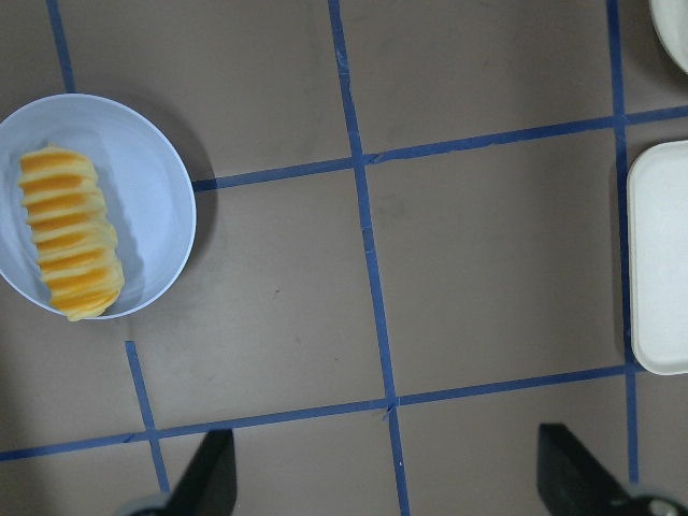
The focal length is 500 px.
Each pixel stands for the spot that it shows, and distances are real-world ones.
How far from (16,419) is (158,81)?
371mm

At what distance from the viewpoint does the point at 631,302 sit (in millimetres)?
481

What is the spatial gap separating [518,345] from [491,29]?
0.294m

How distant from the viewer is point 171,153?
1.435 feet

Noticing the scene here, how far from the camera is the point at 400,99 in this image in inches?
17.63

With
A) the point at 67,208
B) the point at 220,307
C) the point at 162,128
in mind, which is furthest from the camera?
the point at 220,307

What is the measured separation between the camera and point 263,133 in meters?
0.454

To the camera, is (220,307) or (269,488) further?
(269,488)

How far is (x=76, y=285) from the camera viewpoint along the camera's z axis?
16.91 inches

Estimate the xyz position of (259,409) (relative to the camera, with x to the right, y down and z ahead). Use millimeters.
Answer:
(-87, 152, 505)

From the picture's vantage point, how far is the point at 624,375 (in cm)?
49.6

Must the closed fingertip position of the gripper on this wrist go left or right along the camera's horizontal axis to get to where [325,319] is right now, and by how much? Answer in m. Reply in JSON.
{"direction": "left", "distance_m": 0.032}

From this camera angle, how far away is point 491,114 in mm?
450

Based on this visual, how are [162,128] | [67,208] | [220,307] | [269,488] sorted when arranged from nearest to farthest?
[67,208] → [162,128] → [220,307] → [269,488]

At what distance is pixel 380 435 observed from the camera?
1.672ft

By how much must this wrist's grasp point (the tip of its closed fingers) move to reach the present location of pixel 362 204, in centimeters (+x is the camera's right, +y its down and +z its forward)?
(0.4, -10.7, 30.6)

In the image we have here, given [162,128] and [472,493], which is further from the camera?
[472,493]

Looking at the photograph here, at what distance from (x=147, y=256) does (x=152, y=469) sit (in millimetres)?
225

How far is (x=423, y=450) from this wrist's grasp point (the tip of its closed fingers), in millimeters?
385

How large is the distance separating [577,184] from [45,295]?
1.653 ft

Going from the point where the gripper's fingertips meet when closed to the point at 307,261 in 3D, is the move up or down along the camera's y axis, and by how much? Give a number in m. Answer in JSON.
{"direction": "up", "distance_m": 0.054}

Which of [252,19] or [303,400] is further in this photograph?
[303,400]

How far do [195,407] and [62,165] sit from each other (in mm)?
260

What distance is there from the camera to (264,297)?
1.586 feet

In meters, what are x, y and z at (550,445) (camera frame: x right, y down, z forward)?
(0.055, 0.051, 0.135)

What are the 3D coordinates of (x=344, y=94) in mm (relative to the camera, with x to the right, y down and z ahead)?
(-2, -147, 447)

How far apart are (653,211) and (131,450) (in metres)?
0.564
